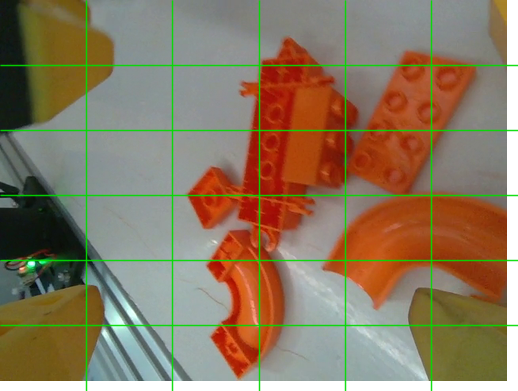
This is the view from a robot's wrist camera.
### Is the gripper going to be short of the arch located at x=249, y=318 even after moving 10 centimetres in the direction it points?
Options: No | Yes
No

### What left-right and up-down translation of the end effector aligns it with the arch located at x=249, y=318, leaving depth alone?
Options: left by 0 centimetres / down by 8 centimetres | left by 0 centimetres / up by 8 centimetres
left by 0 centimetres / down by 8 centimetres

